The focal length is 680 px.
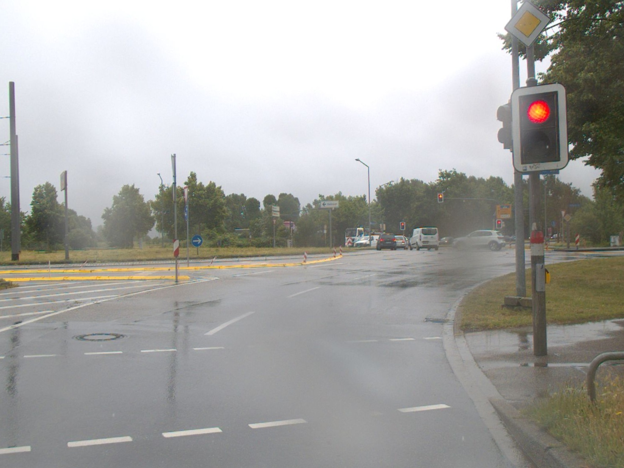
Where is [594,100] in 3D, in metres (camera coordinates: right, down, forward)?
(6.48, -2.92, 15.88)

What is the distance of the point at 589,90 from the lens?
15.9 m

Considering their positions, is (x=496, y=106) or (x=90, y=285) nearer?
(x=496, y=106)

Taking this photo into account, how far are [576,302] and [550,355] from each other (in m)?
5.84

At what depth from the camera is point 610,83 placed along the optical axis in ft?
58.4

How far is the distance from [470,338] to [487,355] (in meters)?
1.30

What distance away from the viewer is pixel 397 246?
7547 cm

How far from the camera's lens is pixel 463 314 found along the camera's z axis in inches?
464

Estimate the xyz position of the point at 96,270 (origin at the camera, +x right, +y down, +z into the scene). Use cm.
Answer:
(-821, 132, 2581)

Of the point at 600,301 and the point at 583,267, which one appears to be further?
the point at 583,267

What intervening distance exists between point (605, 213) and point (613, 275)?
4963cm

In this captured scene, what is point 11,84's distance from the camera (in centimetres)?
3396

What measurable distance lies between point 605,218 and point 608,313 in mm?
60469

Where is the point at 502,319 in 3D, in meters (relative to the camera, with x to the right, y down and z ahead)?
(3.10, 1.34, 11.23)

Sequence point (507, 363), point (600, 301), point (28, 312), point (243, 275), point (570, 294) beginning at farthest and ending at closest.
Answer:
point (243, 275), point (570, 294), point (600, 301), point (28, 312), point (507, 363)

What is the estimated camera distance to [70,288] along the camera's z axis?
18.2 metres

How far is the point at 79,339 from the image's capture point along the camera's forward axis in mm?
9689

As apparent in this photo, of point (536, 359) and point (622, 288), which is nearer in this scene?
point (536, 359)

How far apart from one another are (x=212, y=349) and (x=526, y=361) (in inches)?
157

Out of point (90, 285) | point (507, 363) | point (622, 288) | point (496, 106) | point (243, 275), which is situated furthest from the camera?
point (243, 275)

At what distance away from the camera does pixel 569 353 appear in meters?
8.54

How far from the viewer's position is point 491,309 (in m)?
12.7

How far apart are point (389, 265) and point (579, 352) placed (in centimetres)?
2002
